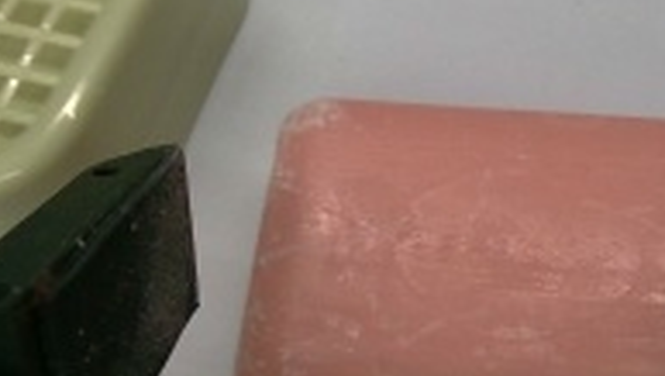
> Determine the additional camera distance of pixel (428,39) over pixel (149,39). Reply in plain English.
The additional distance from the camera to pixel (428,39), beyond pixel (149,39), is 1.0 inches.
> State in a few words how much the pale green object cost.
Can't tell from the photo
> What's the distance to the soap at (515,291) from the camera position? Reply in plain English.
In camera coordinates, the soap at (515,291) has a depth of 4.0 inches.
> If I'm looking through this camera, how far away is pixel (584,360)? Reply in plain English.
The depth of pixel (584,360) is 3.8 inches.
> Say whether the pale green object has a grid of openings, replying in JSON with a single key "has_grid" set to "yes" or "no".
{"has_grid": "yes"}
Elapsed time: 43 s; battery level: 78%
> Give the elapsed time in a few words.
43 s
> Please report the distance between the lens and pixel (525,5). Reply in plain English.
In camera coordinates, pixel (525,5) has a depth of 6.3 inches.
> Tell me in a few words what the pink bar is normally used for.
Washing hands or body
